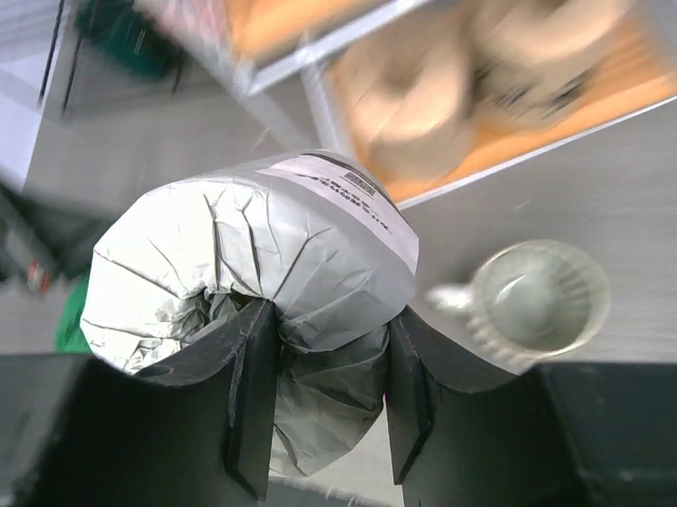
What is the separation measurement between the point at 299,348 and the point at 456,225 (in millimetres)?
321

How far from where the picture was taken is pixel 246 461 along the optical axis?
0.073 metres

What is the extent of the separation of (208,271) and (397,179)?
293 millimetres

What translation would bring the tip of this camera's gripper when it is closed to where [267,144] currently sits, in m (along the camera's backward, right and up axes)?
(-0.362, -0.087, 0.152)

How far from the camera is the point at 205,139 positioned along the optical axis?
0.547 metres

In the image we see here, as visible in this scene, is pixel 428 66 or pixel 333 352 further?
pixel 428 66

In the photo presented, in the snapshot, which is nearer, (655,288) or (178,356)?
(178,356)

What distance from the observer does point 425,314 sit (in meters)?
0.401

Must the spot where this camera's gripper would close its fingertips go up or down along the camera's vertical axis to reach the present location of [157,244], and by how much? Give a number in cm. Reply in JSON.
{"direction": "up", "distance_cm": 2.0}

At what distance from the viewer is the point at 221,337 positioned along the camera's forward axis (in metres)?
0.099

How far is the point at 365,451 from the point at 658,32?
18.61 inches

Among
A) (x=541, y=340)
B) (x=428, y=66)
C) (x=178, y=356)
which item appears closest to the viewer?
(x=178, y=356)

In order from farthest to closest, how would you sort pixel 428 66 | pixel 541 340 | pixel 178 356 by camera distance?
pixel 541 340 → pixel 428 66 → pixel 178 356

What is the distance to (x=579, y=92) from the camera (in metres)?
0.347

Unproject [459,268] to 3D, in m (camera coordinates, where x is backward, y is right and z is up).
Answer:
(-0.399, 0.115, -0.015)

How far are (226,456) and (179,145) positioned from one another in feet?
1.856

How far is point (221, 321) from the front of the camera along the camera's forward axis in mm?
134

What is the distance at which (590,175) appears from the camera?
1.234 feet

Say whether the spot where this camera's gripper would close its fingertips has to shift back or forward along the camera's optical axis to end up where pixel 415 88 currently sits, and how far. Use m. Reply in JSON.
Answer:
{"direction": "forward", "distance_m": 0.168}

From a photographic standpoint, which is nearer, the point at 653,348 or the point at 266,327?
the point at 266,327

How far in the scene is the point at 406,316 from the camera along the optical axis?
4.58 inches

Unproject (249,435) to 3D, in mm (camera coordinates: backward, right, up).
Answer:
(-74, -16, -33)

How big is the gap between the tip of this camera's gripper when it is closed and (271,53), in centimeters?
14.4

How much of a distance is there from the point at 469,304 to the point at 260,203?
24.6cm

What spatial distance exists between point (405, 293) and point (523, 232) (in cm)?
31.1

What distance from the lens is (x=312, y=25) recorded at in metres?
0.208

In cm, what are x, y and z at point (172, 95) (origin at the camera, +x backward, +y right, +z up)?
(-58.6, -23.8, 22.5)
